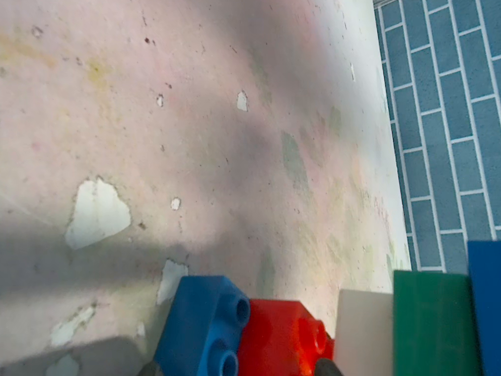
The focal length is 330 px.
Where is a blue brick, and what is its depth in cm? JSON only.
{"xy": [196, 350], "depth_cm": 9.3}
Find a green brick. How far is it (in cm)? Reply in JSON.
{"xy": [450, 370], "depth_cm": 8.3}
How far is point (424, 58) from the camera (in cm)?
65.6
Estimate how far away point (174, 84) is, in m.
0.124
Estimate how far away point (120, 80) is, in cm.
10.3
